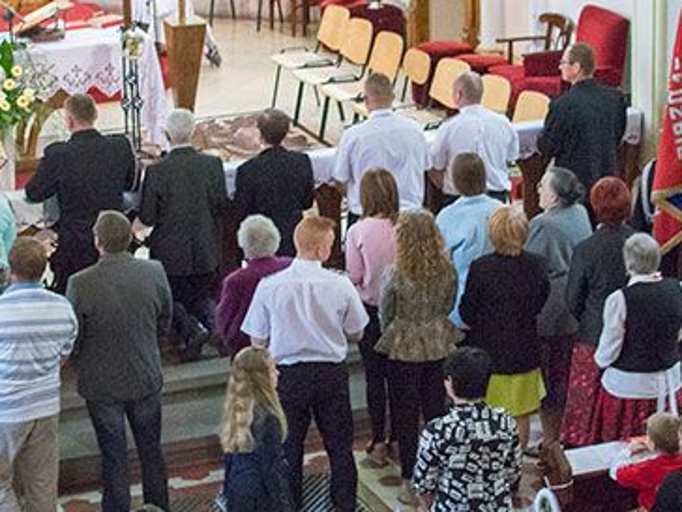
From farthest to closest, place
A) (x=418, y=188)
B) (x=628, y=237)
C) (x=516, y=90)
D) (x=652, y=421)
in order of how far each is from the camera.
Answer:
(x=516, y=90) > (x=418, y=188) > (x=628, y=237) > (x=652, y=421)

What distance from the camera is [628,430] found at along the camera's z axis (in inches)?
347

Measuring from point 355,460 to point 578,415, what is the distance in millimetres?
986

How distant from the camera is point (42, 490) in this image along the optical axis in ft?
28.4

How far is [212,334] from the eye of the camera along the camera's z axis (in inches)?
416

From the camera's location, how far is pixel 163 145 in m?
14.2

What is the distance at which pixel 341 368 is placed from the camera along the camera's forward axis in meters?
8.66

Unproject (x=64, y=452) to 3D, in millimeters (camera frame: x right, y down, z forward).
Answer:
(-1267, 902, 9821)

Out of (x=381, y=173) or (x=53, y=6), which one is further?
(x=53, y=6)

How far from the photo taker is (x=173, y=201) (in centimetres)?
988

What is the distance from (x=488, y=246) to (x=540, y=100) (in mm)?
3931

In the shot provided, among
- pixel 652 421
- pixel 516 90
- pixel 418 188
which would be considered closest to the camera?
pixel 652 421

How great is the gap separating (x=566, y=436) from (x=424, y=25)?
26.6 ft

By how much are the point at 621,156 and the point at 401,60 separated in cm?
391

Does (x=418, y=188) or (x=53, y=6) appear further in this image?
(x=53, y=6)

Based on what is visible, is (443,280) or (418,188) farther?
(418,188)

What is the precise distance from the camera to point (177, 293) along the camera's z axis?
10.4 metres

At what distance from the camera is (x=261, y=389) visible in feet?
25.1

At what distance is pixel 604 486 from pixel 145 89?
6886 mm

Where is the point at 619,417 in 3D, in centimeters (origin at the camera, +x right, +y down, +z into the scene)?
(113, 66, 879)

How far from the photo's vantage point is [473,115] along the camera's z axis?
10.6 m

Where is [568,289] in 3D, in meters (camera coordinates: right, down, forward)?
(0.95, 0.14, 9.01)

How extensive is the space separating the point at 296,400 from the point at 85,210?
184 centimetres
